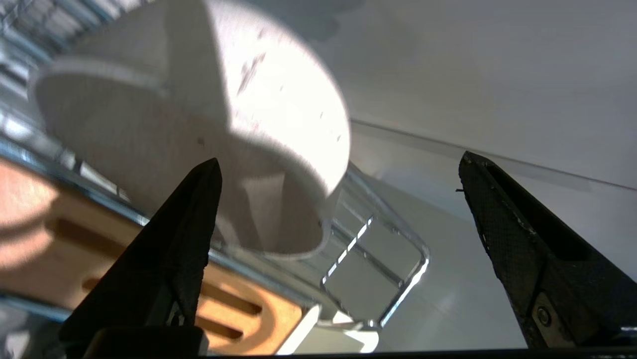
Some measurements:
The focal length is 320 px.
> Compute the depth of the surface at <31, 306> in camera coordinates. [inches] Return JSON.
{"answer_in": 4.9}
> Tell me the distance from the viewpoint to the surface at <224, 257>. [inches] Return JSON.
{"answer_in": 6.4}
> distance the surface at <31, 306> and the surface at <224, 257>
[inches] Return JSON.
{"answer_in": 3.0}
